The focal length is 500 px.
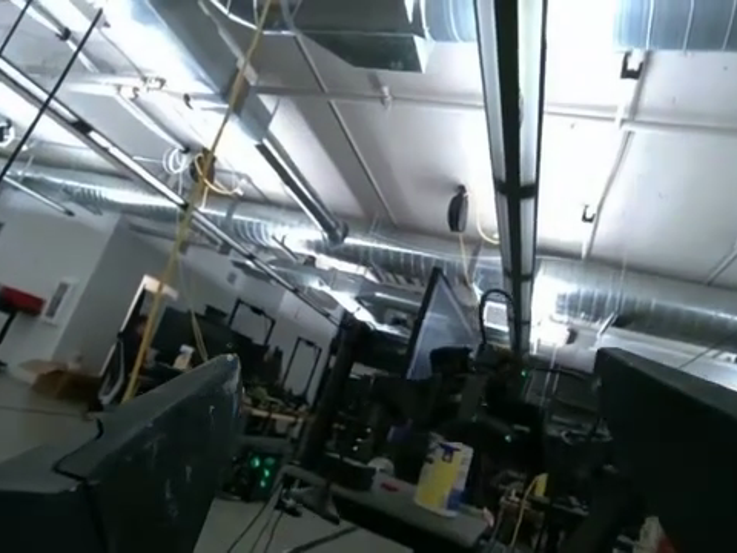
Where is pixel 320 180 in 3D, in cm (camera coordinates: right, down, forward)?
(-41.5, -82.0, 426.6)

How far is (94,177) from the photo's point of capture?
209.39 inches

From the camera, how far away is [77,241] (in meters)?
5.581

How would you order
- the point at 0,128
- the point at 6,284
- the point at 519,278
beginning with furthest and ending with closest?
the point at 6,284, the point at 0,128, the point at 519,278

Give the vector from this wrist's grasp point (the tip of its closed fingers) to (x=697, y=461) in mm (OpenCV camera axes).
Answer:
(42, 9, -32)

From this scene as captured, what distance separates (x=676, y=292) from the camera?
363.7 centimetres

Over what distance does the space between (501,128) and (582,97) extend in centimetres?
56.8

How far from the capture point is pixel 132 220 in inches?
219.86

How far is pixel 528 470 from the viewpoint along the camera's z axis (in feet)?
2.066

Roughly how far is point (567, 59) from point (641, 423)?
2569 mm

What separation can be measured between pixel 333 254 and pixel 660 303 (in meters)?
2.824

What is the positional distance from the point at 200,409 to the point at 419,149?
3.437 meters

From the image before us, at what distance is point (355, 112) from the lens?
3.268 metres

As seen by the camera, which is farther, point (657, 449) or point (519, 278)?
point (519, 278)

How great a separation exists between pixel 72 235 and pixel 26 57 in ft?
7.708

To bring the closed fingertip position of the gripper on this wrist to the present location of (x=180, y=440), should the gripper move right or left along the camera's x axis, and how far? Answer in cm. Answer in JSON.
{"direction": "left", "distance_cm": 4.0}

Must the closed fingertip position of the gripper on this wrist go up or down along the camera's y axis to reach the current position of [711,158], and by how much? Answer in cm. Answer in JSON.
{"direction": "up", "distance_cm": 63.0}

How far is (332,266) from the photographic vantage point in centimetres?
509.6

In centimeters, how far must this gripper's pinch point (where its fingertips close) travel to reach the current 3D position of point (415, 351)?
106.8

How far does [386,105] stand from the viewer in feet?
10.034

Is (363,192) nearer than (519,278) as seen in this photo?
No

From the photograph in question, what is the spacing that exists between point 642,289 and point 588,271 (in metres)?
0.398

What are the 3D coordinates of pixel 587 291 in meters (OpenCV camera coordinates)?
(1.669, 0.111, 3.787)

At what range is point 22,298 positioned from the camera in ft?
17.878

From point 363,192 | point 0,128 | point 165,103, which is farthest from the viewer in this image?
point 0,128

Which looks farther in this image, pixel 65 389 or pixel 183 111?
pixel 65 389

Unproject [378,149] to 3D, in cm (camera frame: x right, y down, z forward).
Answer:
(7.0, -90.8, 357.8)
